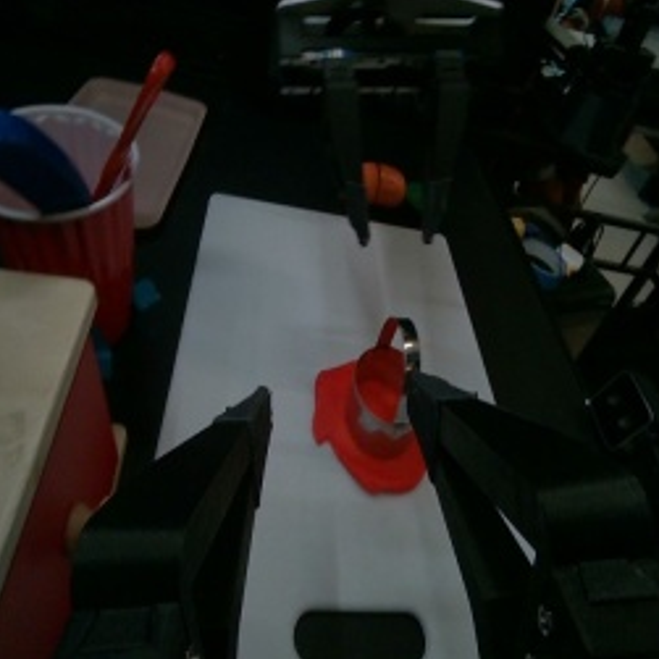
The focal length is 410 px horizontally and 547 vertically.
**Give me the range from the camera to the dough at (379, 473). Use centimetres.**
27.5 cm

**Which is farther from the spot the photo was taken from, the point at (258, 626) or the point at (321, 153)?**
the point at (321, 153)

**If I'm looking through this camera, how far away is the point at (342, 460) in centimetres?**
27.9 cm

**please estimate depth for the point at (605, 529)
Use centimetres.**
7.1 cm

**From where this photo was taken, how far away is the point at (166, 550) in centimetres?**
7.0 cm

